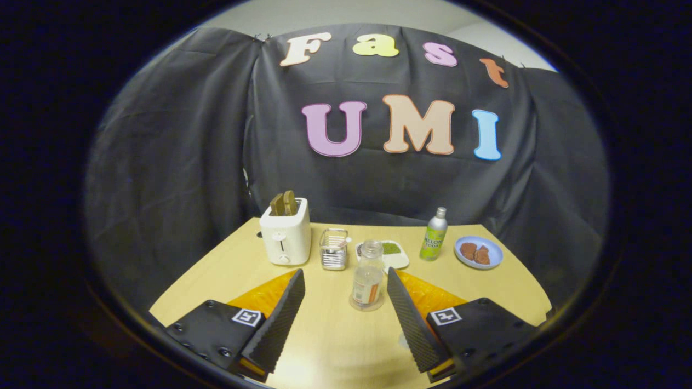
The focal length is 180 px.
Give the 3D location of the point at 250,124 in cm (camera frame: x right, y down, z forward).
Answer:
(-50.2, -42.5, 78.2)

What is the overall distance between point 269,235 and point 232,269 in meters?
0.203

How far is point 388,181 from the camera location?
2.625 ft

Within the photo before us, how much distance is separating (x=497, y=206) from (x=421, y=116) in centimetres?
68.3

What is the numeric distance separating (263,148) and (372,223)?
0.699m

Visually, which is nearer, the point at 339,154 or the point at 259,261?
the point at 259,261

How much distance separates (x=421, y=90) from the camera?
666 mm

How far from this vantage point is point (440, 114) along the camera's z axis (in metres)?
0.683

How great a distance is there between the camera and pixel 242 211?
821mm

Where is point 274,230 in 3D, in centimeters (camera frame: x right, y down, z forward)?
(-18.0, 10.1, 41.6)

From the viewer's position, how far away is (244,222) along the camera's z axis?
0.825m

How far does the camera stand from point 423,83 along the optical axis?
0.652 meters

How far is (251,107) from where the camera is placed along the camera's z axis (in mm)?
758

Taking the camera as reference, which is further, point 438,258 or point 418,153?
point 418,153

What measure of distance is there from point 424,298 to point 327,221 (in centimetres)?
81.9

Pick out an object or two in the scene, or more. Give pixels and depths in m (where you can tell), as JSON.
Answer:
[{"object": "green soda bottle", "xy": [434, 234], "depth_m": 0.451}, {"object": "blue plate", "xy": [487, 265], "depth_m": 0.377}, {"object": "white toaster", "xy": [285, 232], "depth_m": 0.418}, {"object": "white plate", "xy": [392, 259], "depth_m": 0.483}, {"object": "metal wire basket", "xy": [333, 249]}, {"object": "clear round coaster", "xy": [368, 307]}]

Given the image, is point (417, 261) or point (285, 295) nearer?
point (285, 295)

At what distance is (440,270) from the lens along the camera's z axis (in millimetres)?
432
